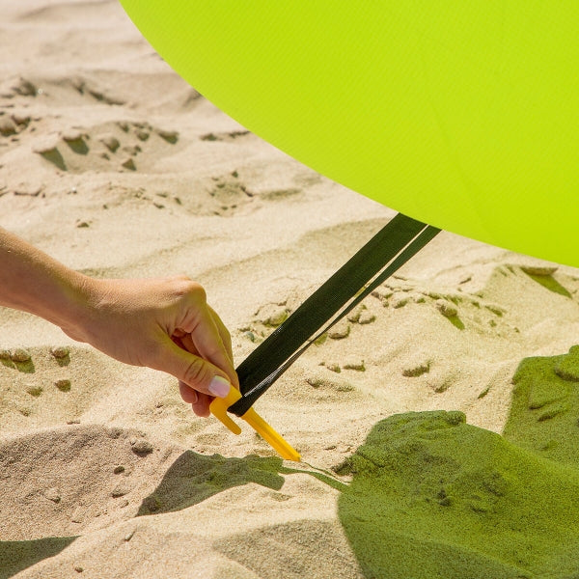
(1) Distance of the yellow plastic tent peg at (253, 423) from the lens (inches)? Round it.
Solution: 45 inches
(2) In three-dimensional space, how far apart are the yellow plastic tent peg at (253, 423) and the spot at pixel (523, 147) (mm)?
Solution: 373 millimeters
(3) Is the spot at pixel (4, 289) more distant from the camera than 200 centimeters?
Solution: No
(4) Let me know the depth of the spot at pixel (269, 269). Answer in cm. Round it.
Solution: 151 centimeters
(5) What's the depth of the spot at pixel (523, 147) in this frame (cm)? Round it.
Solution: 93 centimeters
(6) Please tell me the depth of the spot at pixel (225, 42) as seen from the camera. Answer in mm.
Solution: 965 millimeters
